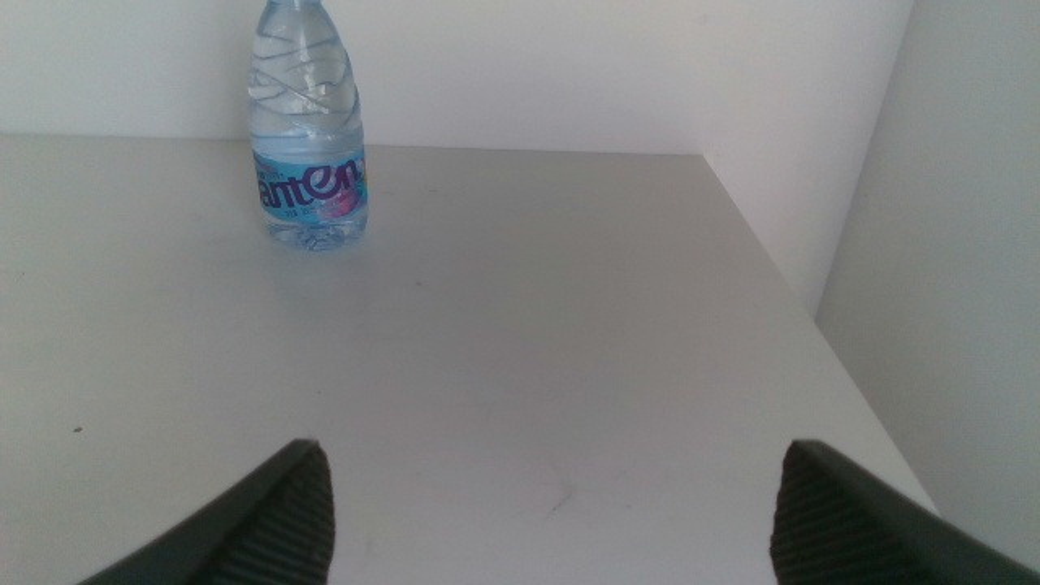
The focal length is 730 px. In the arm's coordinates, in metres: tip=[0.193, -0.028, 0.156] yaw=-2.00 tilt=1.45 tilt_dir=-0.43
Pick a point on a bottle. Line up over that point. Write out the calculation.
Bottle: pixel (304, 108)
Going straight down, the gripper lands: below the image
Offset right in the image: about -0.132 m
Offset up in the image: about 0.337 m
Image right, in the arm's axes = (cos(yaw), sin(yaw)) = (cos(-2.00), sin(-2.00)) = (-0.416, -0.909)
Image up, in the arm's axes = (-sin(yaw), cos(yaw)) = (0.909, -0.416)
Move = offset right * image right + offset up * image up = -0.132 * (-0.416, -0.909) + 0.337 * (0.909, -0.416) = (0.361, -0.020) m
Goal = tip + move = (0.193, -0.028) + (0.361, -0.020) = (0.554, -0.048) m
Distance to move = sqrt(0.361^2 + (-0.020)^2) = 0.362 m
Already lined up (within 0.02 m)? 0.362 >= 0.02, so no
